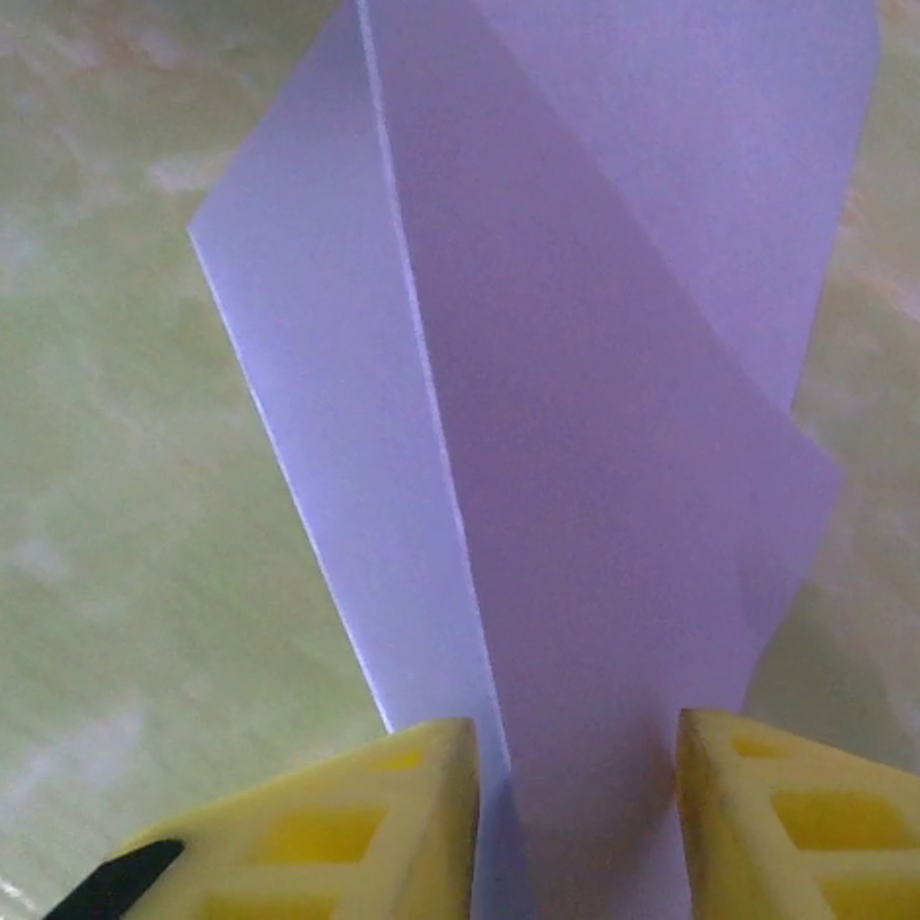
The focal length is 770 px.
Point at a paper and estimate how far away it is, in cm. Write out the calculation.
Pixel: (564, 507)
Opposite edges: (315, 548), (734, 349)
Apparent size = √((734 - 315)² + (548 - 349)²) = 464 px
Physical size ≈ 7.3 cm
Depth = focal length × physical size / apparent size = 770 × 7.3 / 464 = 12.1 cm
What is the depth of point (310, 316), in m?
0.114
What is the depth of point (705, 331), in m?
0.127
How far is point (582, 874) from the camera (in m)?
0.096
